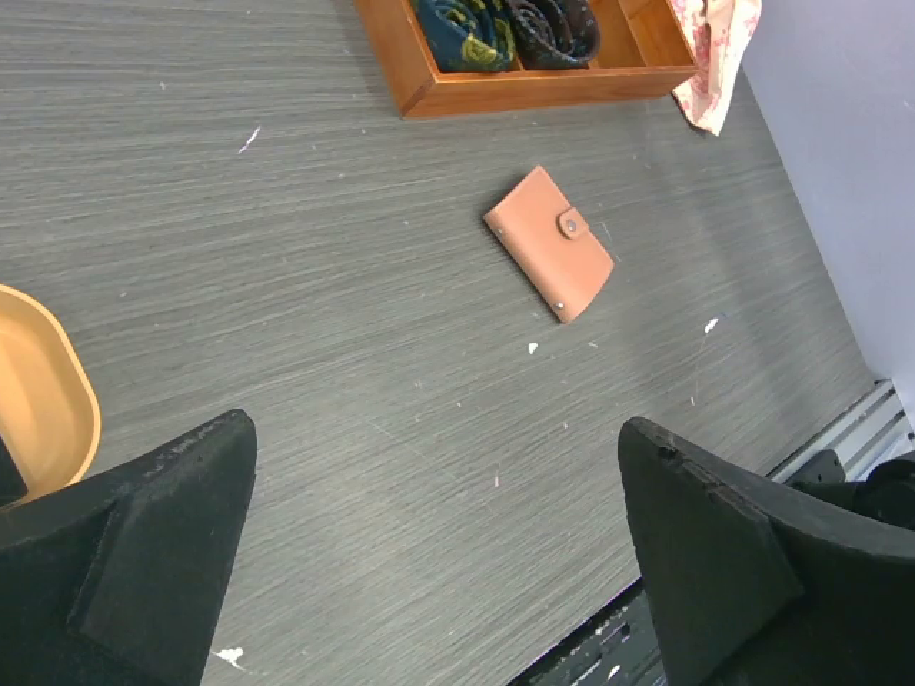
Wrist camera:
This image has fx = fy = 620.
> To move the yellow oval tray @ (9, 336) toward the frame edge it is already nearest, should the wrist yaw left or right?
Right.
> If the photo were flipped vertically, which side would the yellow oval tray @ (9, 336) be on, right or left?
Left.
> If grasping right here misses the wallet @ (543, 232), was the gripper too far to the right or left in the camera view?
Left.
